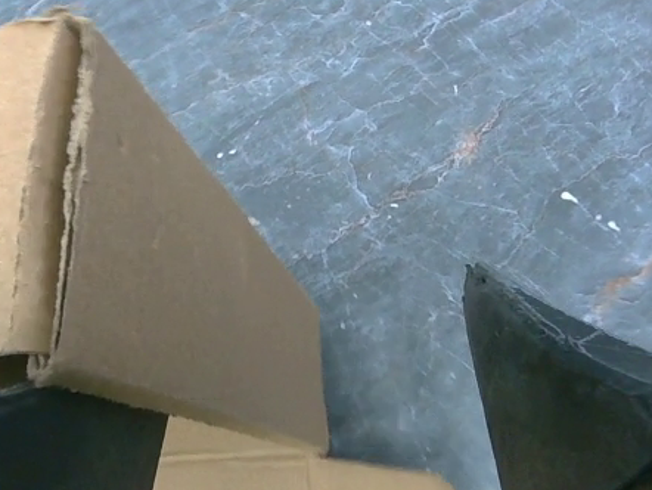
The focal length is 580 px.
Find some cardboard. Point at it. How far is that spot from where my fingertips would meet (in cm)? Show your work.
Where the fingertips would meet: at (324, 278), depth ~ 14.9 cm
Cardboard: at (42, 219), depth ~ 8.4 cm
Forward = object depth - fingertip depth = 8.4 - 14.9 = -6.5 cm
Right of the fingertips ~ -4.1 cm
Down from the fingertips ~ -1.6 cm
Straight-line distance = sqrt(forward**2 + right**2 + down**2) = sqrt((-6.5)**2 + (-4.1)**2 + (-1.6)**2) = 7.8 cm
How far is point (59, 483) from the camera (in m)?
0.078
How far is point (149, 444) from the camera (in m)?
0.117
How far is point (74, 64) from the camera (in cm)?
9.8
